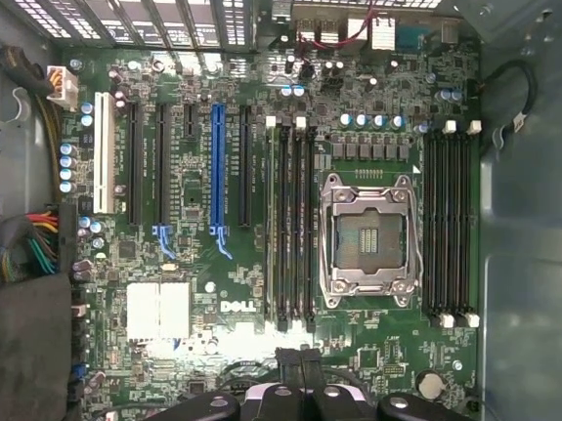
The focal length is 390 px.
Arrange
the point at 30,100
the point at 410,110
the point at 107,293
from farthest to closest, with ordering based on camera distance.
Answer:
the point at 410,110, the point at 107,293, the point at 30,100

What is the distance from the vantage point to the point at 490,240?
0.979ft

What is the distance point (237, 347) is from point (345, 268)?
10.3cm

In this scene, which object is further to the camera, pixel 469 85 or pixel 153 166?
pixel 469 85

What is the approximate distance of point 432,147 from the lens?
0.994 ft

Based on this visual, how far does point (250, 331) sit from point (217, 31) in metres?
0.218

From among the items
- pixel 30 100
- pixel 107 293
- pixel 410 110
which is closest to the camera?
pixel 30 100

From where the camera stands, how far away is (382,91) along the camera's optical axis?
1.001 feet

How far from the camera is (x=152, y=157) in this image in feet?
0.952

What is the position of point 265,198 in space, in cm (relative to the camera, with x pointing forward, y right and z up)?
(29.5, -1.2, 0.9)

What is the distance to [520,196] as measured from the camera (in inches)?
10.52

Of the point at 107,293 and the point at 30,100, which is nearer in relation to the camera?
the point at 30,100

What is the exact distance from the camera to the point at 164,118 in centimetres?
28.3

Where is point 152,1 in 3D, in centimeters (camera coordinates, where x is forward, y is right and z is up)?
(23.0, -7.6, 12.5)

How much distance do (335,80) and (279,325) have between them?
19.0 centimetres

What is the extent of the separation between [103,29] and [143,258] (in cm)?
16.3

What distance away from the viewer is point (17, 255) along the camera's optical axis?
0.224 metres

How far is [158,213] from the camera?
0.932 ft

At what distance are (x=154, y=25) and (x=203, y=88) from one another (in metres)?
0.054

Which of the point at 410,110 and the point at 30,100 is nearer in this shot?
the point at 30,100

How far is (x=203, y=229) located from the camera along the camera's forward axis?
0.957 ft

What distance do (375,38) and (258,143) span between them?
11.3 cm

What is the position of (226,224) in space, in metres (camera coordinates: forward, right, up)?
(0.293, -0.042, -0.010)
